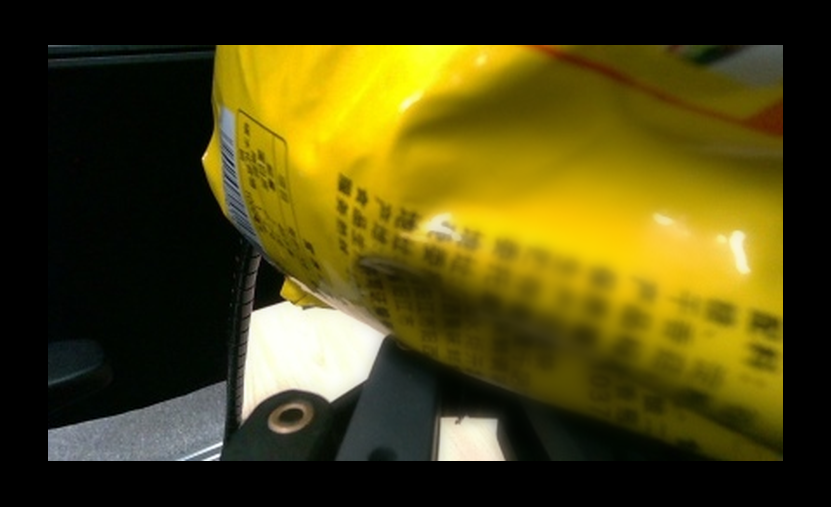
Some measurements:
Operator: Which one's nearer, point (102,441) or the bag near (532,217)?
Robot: The bag near (532,217)
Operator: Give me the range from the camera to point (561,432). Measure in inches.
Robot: 2.3 in
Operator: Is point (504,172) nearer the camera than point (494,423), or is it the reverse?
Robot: Point (504,172)
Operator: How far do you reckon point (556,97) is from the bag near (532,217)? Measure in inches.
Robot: 0.6 in
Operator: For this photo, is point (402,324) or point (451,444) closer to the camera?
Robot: Point (402,324)
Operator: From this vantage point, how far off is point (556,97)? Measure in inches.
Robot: 1.9 in
